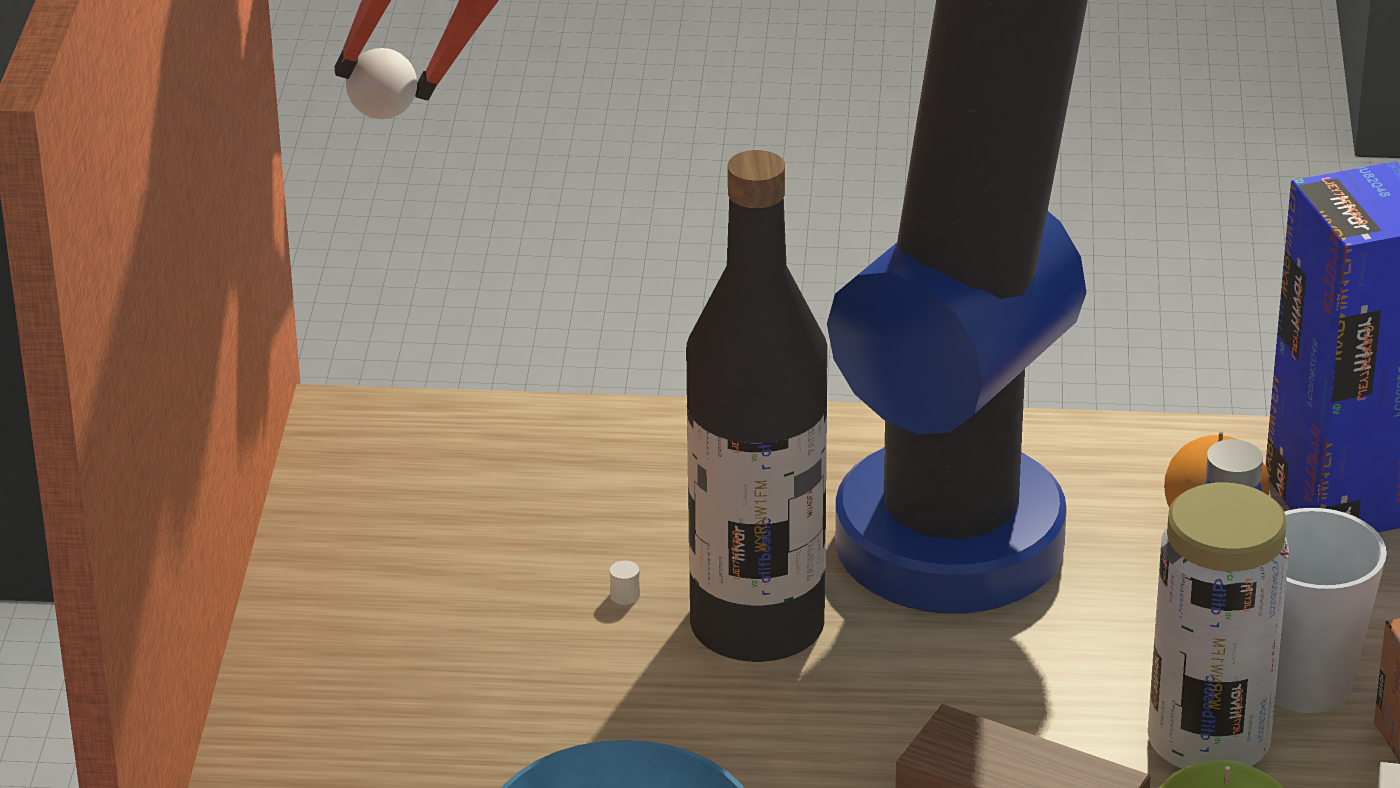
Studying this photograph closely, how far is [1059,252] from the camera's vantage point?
7.119ft

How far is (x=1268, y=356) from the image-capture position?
11.768ft

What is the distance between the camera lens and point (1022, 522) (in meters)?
2.235

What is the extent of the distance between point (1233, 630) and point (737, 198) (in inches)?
13.43

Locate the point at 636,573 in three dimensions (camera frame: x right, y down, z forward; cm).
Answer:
(-3.6, 10.1, 222.6)

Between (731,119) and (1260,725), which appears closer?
(1260,725)

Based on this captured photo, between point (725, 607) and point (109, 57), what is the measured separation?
51.3 centimetres

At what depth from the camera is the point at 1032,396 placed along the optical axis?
353.9 centimetres

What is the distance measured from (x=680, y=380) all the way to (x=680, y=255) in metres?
0.206

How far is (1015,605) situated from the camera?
2.229m

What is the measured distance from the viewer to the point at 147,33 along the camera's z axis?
6.365 feet

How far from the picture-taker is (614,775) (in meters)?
2.082

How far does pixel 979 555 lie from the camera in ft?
7.251

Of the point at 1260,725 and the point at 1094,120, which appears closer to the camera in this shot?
the point at 1260,725

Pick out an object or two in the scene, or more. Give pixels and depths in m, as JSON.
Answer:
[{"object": "cup", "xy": [1325, 606], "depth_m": 2.095}, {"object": "ball", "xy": [382, 84], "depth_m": 2.349}]

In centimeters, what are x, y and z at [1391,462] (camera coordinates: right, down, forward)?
(39.5, 3.9, 225.2)

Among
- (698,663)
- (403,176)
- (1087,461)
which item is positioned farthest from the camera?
(403,176)

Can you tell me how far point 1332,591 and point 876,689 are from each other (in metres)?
0.258
